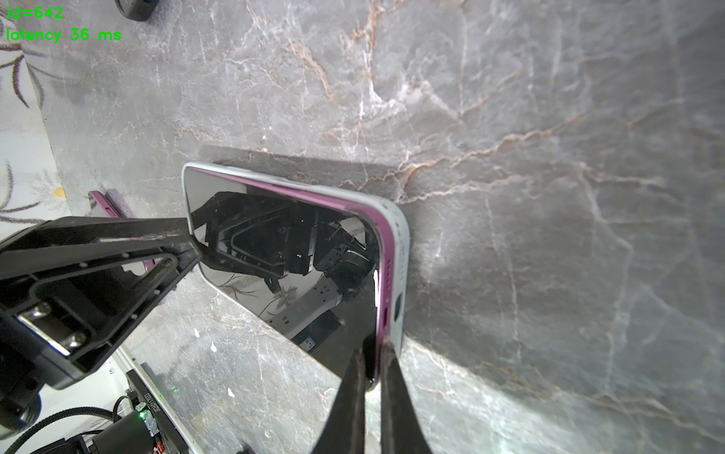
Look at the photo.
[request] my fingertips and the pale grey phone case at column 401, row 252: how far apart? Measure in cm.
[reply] around 4.1 cm
